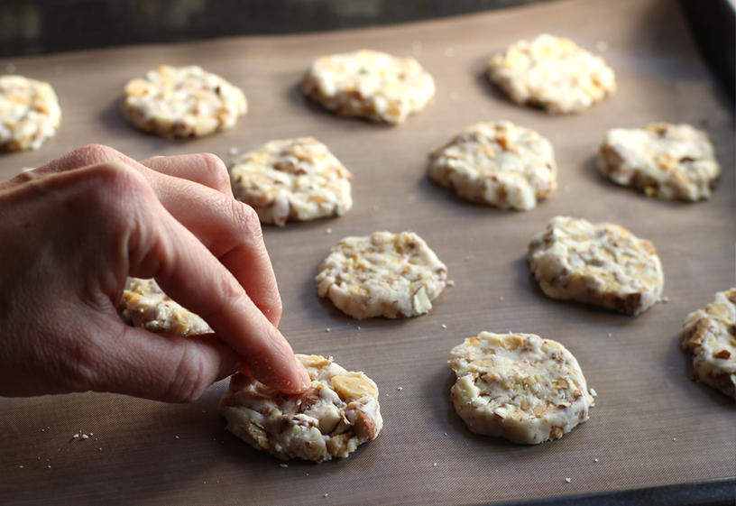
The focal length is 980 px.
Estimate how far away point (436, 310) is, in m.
0.448
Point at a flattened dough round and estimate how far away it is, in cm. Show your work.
Position in the image: (305, 414)
Edges: (224, 416), (379, 410)
Size in the image = sqrt((379 - 224)**2 + (416 - 410)**2) = 155 px
Physical size ~ 5.9 cm
Depth = focal length * physical size / size in the image = 980 * 5.9 / 155 = 37.3 cm
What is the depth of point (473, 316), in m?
0.447
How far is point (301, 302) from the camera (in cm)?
44.7
